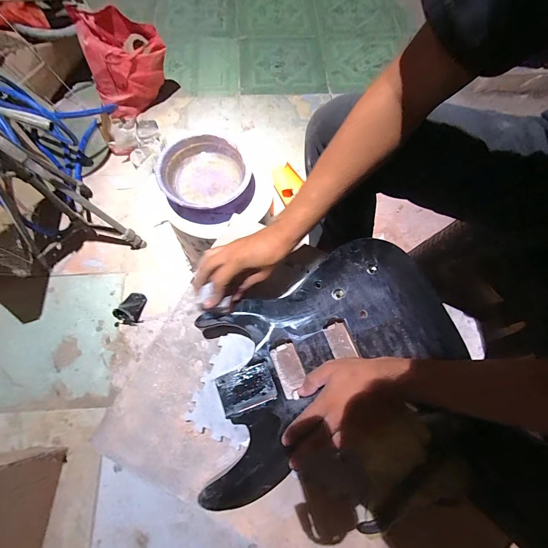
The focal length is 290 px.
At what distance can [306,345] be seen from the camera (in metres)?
0.44

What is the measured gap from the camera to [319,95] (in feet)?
4.19

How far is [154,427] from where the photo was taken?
0.44m

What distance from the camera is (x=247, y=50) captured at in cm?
133.7

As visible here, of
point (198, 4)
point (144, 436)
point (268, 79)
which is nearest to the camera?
point (144, 436)

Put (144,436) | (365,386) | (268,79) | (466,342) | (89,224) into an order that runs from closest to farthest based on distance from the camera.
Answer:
(365,386) < (144,436) < (466,342) < (89,224) < (268,79)

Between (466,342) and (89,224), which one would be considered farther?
(89,224)

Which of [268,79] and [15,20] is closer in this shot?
[15,20]

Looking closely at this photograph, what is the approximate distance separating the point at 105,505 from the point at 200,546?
25.7 cm

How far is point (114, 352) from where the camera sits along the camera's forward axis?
2.867 ft

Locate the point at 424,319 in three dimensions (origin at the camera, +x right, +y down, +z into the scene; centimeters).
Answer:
(24.0, 7.2, 46.8)

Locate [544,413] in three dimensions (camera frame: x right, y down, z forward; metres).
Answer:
(0.241, 0.124, 0.261)

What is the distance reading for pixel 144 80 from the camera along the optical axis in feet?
3.56

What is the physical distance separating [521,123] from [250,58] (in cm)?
125.4

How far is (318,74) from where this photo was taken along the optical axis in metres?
1.31

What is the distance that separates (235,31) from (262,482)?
1753 mm

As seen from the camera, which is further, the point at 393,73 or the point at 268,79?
the point at 268,79

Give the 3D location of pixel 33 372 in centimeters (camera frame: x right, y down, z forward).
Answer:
(-69.0, 28.3, 84.4)

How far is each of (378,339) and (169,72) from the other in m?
1.42

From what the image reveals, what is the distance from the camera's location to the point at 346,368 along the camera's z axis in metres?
0.39

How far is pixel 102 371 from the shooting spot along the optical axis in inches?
33.50

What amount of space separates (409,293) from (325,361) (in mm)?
182

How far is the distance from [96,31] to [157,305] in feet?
3.06
